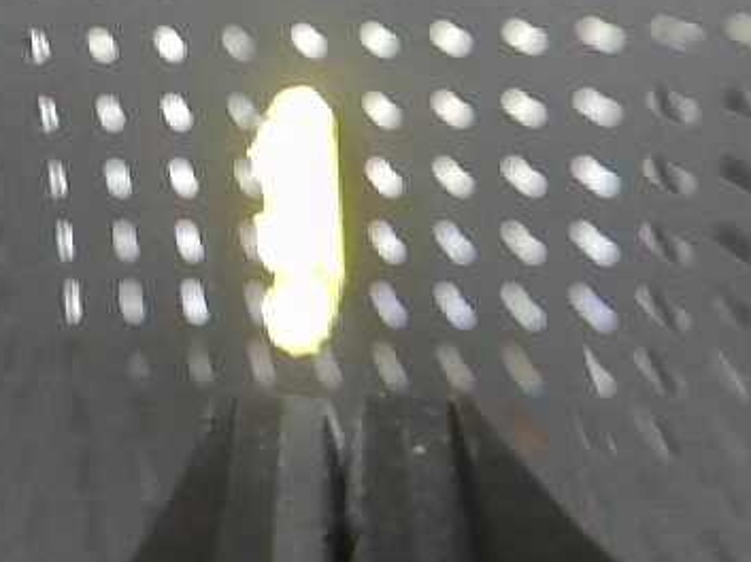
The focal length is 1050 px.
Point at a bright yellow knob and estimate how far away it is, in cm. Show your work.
Location: (296, 216)
Endpoints: (288, 88), (303, 356)
Apparent size = √((303 − 288)² + (356 − 88)²) = 268 px
Actual size ≈ 5.9 cm
Depth = focal length × actual size / apparent size = 1050 × 5.9 / 268 = 23.1 cm
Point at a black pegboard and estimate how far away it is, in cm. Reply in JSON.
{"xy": [683, 37], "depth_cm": 22.1}
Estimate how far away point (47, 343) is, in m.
0.261
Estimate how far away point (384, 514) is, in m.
0.087
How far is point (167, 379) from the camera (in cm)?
26.0
